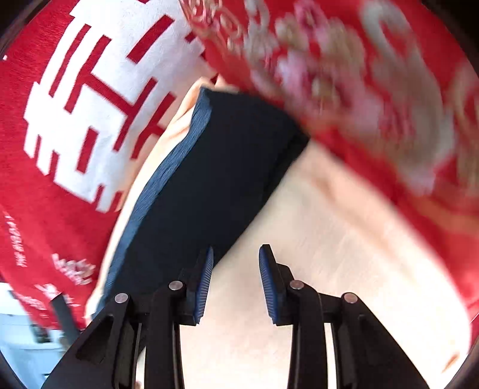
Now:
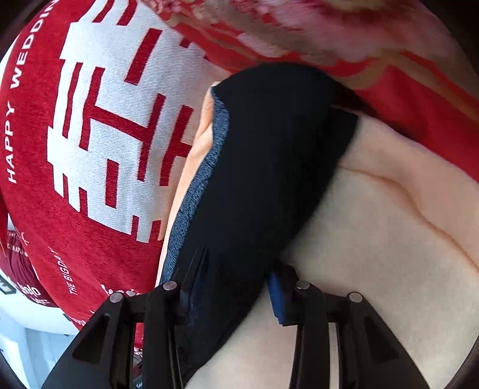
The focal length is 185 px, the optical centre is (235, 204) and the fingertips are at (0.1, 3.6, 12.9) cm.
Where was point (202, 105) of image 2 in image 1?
[185, 95]
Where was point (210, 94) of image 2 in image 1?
[196, 90]
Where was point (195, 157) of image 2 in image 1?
[168, 139]
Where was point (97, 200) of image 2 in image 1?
[68, 165]
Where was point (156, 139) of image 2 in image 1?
[138, 117]
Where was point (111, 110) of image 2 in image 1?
[106, 81]
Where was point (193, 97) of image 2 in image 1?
[179, 87]
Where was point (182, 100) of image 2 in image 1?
[170, 88]
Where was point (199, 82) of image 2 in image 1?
[188, 75]
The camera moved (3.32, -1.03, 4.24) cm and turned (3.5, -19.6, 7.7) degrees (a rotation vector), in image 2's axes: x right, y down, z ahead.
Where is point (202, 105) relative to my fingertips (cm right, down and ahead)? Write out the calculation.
Match in image 1: (185, 95)
Lens distortion: too large to triangulate
Depth by eye ≈ 21.8 cm
Right of the camera ≈ -4.3 cm
Down from the camera ≈ -13.2 cm
Offset = (right, down, depth) − fingertips = (-4.3, -13.2, 21.8) − (0.1, 3.6, 12.9) = (-4.4, -16.8, 8.9) cm
If I closed now, would that point be between the fingertips? no
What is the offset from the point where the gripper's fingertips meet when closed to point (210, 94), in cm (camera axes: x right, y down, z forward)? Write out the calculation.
Match in image 1: (196, 90)
Lens distortion: too large to triangulate
Depth by eye ≈ 20.9 cm
Right of the camera ≈ -3.3 cm
Down from the camera ≈ -14.3 cm
Offset = (right, down, depth) − fingertips = (-3.3, -14.3, 20.9) − (0.1, 3.6, 12.9) = (-3.4, -17.9, 8.0) cm
If I closed now, would that point be between the fingertips? no
